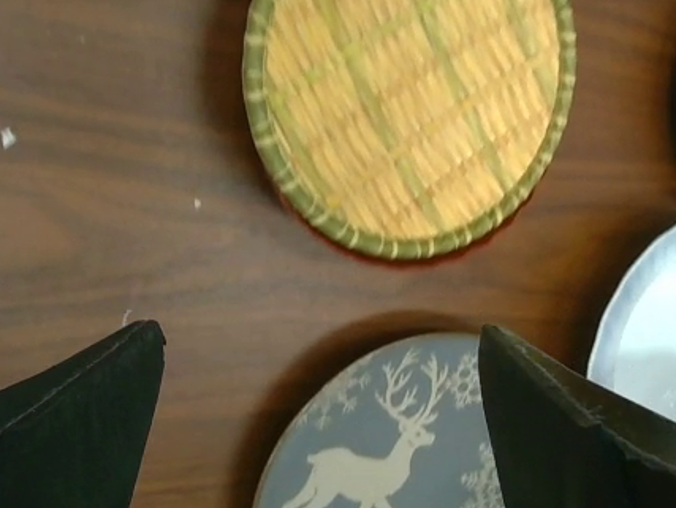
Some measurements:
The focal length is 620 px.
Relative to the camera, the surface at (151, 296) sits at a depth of 30.8 cm.
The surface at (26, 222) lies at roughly 27.8 cm from the camera.
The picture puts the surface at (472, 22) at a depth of 30.1 cm.
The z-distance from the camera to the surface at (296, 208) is 28.1 cm.
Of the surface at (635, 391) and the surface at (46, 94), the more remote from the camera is the surface at (635, 391).
